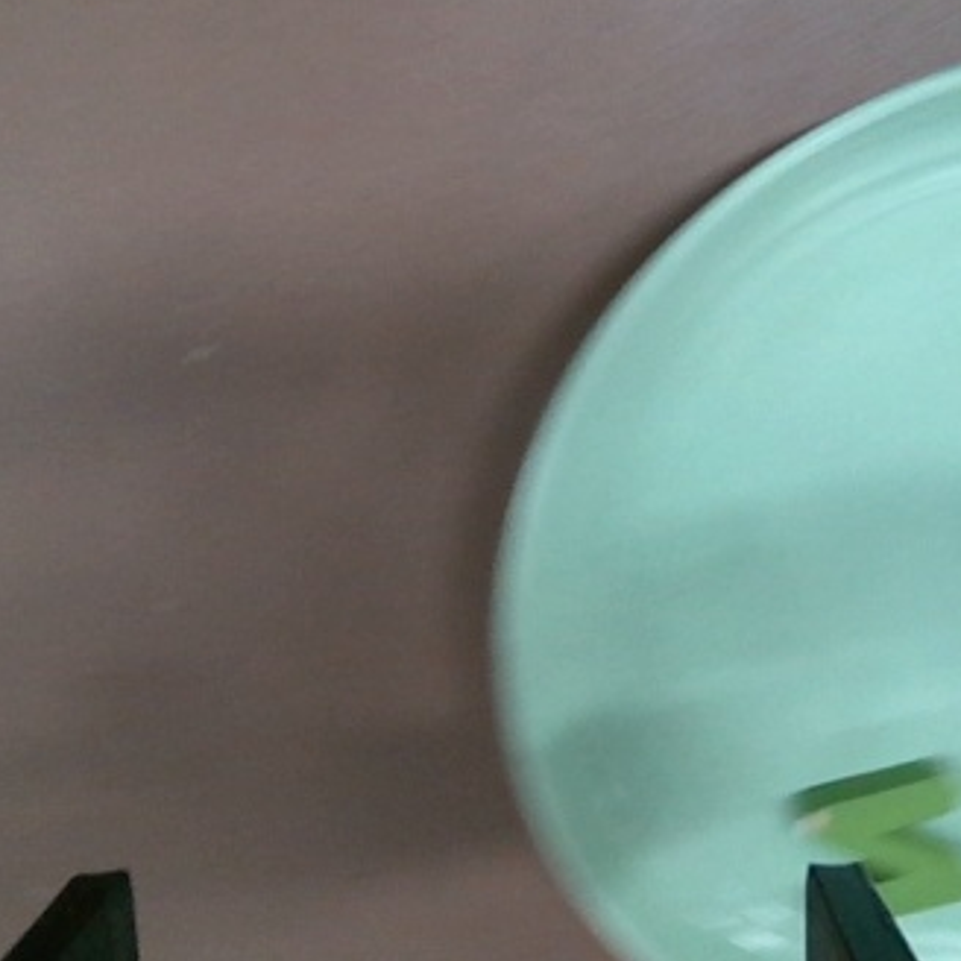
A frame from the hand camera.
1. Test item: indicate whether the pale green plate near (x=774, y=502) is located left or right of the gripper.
Right
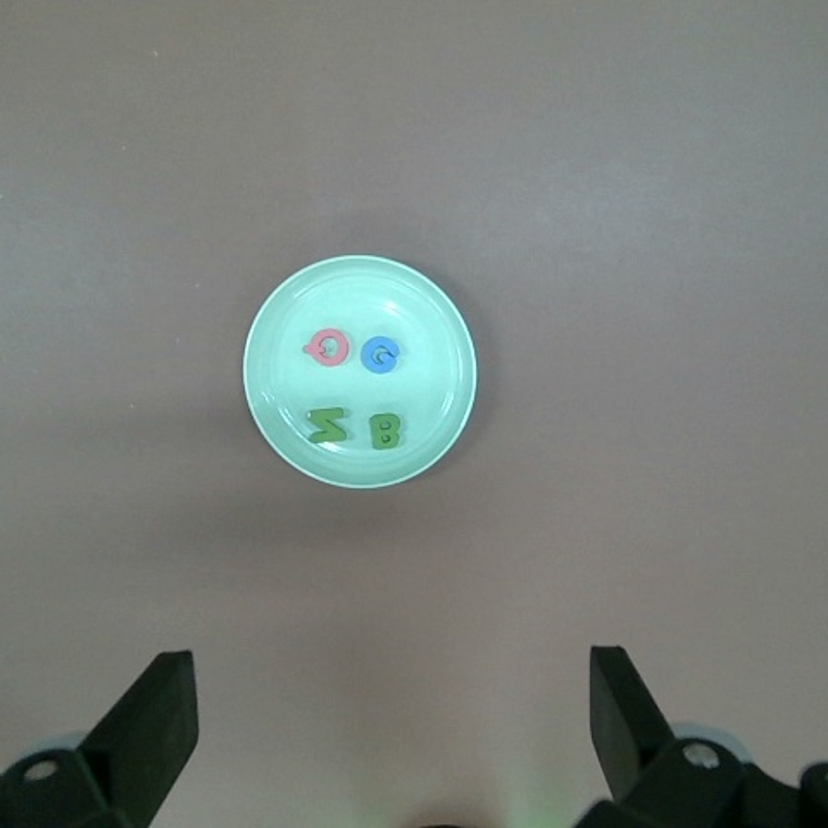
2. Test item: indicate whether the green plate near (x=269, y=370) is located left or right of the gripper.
Left
